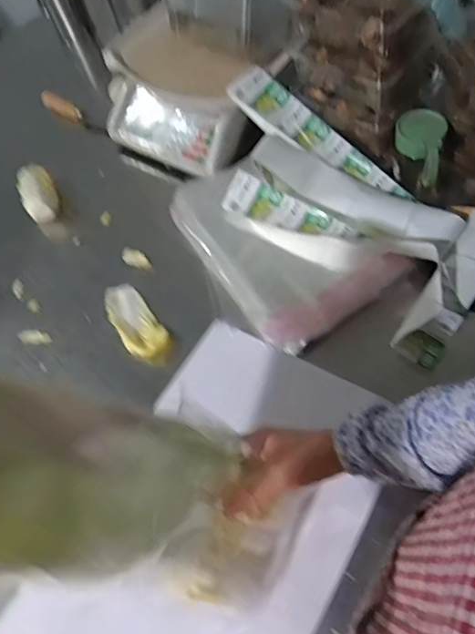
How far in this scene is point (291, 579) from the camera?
1.793 ft

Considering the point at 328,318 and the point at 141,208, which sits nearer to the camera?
the point at 328,318

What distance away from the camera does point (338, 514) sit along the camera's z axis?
1.828 ft

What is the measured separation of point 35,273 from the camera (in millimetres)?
817

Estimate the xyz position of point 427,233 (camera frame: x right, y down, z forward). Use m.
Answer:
(0.256, -0.112, 0.656)

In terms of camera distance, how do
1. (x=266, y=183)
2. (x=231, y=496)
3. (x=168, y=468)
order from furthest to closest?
1. (x=266, y=183)
2. (x=231, y=496)
3. (x=168, y=468)

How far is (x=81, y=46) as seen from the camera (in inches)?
44.60

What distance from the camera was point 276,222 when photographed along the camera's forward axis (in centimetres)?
73.2

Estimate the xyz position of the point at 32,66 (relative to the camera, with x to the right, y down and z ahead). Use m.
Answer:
(-0.727, -0.905, 1.924)

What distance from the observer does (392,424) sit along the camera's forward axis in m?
0.449

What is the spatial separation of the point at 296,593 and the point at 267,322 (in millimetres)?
311

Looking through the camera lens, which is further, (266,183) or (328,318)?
(266,183)

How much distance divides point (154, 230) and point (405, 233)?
38.5 cm

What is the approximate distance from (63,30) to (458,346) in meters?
1.017

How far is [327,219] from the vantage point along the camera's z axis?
28.12 inches

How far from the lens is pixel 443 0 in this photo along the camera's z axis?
0.652 meters

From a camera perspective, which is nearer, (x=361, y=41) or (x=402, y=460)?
(x=402, y=460)

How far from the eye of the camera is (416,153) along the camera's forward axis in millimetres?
669

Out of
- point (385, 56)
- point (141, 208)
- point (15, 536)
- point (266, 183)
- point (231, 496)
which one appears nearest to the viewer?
point (15, 536)

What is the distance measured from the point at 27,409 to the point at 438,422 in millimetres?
316

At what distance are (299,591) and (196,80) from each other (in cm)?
75.9

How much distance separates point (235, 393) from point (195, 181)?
0.344 meters

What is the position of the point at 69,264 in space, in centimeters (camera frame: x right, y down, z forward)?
(-25.2, -8.1, 81.7)
